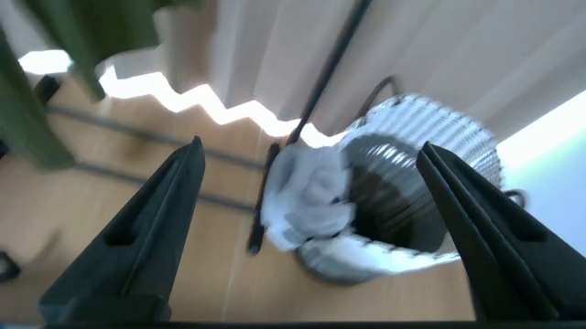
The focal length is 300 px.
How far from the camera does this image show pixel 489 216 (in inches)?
4.89

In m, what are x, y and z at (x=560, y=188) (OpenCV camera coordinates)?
(0.744, 0.060, 0.819)

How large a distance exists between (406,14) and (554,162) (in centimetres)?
62.4

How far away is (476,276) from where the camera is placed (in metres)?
0.128

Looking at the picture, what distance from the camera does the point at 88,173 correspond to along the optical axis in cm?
83.8

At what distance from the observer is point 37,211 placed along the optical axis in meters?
0.760

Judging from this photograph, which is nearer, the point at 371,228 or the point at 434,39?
the point at 434,39

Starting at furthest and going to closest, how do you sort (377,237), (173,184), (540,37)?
(377,237)
(540,37)
(173,184)

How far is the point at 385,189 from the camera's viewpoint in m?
0.970

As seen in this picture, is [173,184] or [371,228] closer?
[173,184]

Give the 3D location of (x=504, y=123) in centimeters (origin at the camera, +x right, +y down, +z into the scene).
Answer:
(69.6, -14.2, 96.8)

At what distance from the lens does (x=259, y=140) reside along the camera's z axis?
1056 millimetres

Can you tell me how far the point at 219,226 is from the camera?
2.907ft

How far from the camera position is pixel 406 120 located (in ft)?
2.467

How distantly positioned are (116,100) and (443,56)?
3.259 feet

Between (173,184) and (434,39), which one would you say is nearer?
(173,184)

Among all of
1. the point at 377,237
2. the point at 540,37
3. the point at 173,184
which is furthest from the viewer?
the point at 377,237

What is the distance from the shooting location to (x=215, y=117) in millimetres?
1043

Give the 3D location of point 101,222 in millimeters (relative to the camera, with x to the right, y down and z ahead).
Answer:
(-517, 150, 793)

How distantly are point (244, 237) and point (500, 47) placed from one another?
33.85 inches

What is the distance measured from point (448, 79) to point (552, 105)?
33.0cm

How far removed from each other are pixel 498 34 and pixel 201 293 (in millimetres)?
997

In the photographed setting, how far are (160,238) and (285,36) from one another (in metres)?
0.757
